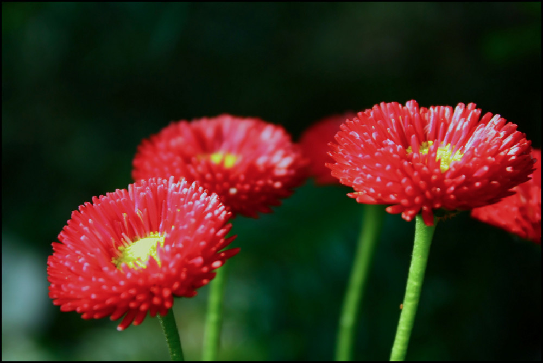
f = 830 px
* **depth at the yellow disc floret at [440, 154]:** 0.164 m
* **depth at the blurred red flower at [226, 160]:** 0.214 m
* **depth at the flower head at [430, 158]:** 0.151 m
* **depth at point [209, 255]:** 0.149 m
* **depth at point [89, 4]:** 0.273 m
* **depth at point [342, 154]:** 0.159 m
